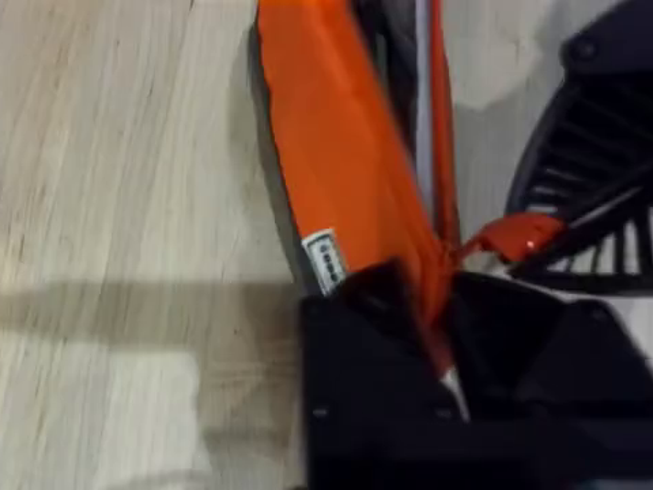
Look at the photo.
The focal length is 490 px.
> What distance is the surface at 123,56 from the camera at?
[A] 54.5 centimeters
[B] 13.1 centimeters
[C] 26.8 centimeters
C
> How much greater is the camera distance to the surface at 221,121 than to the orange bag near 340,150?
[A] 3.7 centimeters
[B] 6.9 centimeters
B
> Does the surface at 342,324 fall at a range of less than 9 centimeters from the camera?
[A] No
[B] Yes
A
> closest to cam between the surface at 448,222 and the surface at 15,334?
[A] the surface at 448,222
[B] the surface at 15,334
A
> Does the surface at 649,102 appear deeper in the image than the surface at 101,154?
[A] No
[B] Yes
A
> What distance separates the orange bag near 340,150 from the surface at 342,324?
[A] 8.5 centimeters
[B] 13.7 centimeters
A
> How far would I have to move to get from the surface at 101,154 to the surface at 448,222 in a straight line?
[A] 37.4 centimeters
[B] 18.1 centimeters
B
